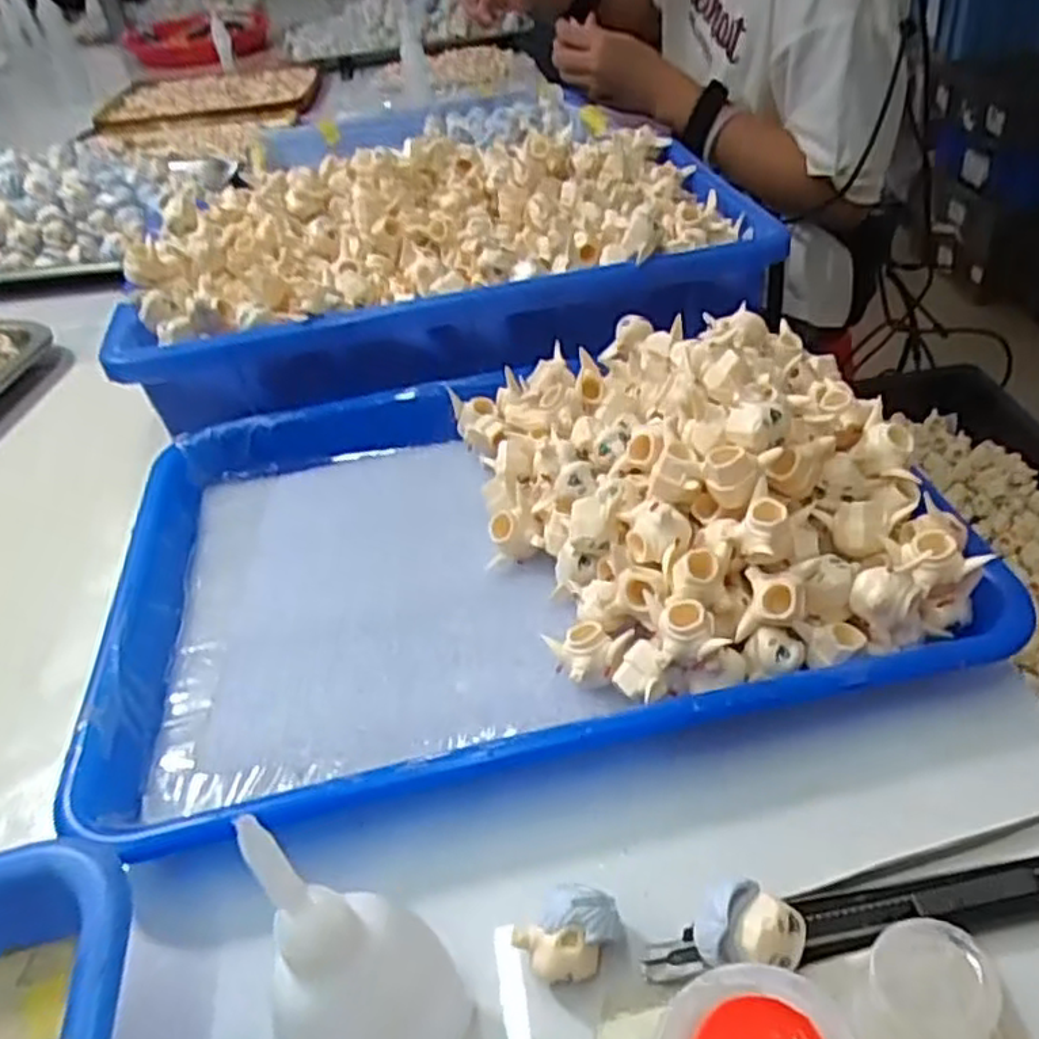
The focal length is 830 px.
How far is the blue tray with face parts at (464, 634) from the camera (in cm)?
34.0
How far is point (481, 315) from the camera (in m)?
0.483
